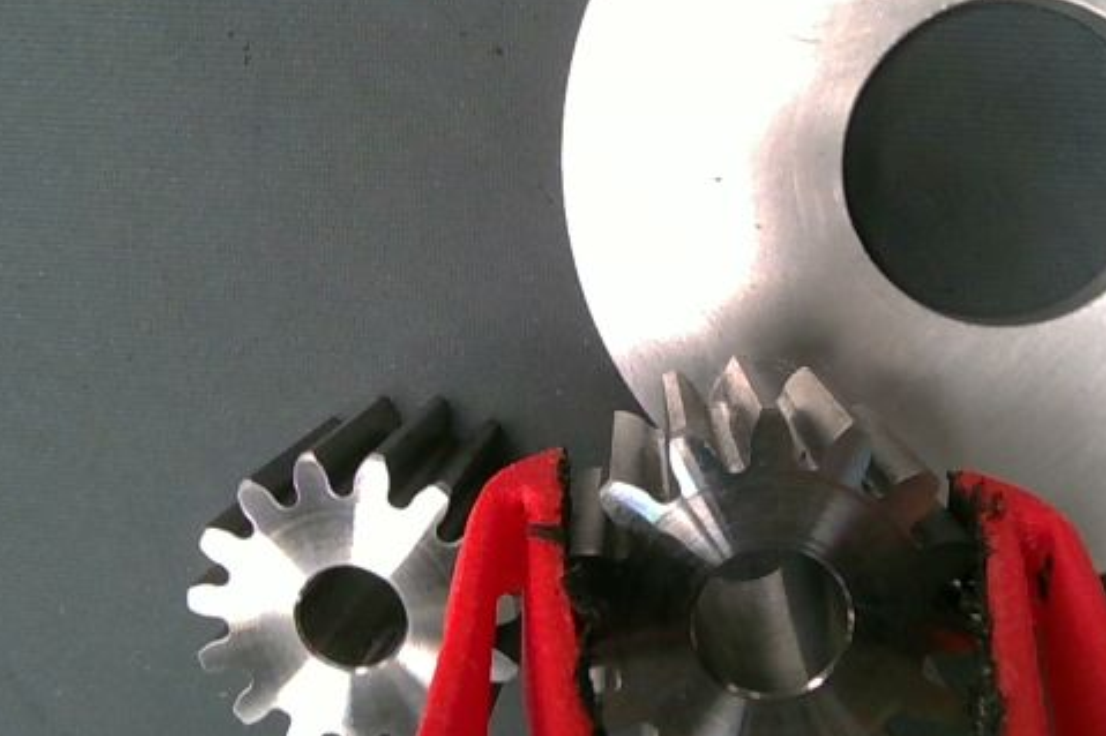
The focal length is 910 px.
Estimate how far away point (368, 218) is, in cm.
15.3
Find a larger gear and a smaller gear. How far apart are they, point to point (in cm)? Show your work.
Larger gear: pixel (767, 619), depth ≈ 8.6 cm
Smaller gear: pixel (340, 610), depth ≈ 13.3 cm
Difference across the image ≈ 6.0 cm
Depth difference = 13.3 - 8.6 = 4.7 cm
Distance = √(difference across the image² + depth difference²) = √(6.0² + 4.7²) = 7.6 cm
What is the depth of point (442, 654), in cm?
7.3
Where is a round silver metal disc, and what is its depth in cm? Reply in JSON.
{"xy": [719, 174], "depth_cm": 13.9}
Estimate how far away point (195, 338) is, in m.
0.156
